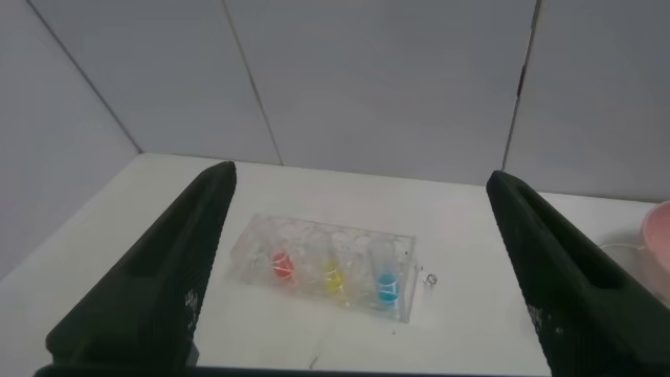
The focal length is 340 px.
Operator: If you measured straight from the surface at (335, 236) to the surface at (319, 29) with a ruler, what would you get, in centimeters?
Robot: 28.0 centimeters
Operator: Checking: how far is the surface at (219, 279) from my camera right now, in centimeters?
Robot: 52.3 centimeters
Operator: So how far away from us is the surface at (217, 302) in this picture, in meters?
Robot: 0.496 meters
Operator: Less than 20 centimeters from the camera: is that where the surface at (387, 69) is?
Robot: no
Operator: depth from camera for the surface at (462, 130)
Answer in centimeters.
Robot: 49.7 centimeters
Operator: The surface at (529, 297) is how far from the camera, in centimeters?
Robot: 9.5 centimeters
